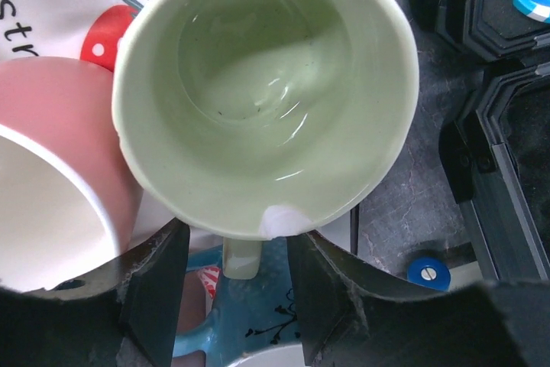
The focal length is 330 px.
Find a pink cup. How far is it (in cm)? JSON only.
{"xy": [29, 190], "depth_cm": 15.1}
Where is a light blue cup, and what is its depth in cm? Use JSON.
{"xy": [247, 330], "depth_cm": 13.6}
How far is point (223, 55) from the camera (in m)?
0.153
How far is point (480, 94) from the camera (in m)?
0.135
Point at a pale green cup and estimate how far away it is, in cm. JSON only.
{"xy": [265, 88], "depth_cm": 15.9}
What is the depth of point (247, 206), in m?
0.125
